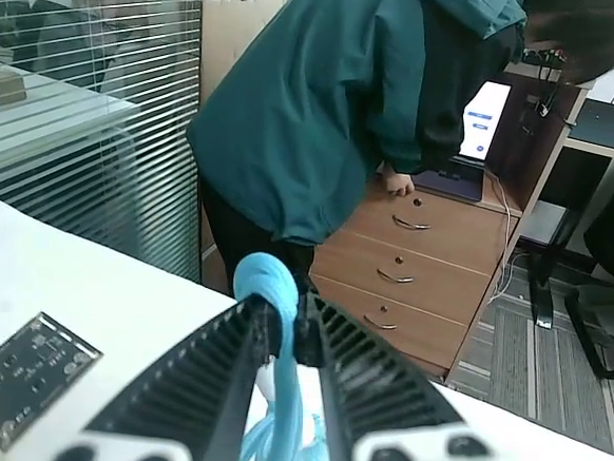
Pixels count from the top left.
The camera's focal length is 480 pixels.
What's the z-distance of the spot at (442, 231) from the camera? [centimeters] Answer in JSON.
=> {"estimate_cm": 132}
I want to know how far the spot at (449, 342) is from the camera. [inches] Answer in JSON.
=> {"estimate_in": 58}
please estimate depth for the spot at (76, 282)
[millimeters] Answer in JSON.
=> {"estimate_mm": 575}
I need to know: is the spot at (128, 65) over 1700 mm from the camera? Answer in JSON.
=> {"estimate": false}
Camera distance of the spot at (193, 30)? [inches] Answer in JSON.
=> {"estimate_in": 40}
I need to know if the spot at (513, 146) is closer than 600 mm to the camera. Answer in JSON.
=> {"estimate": false}
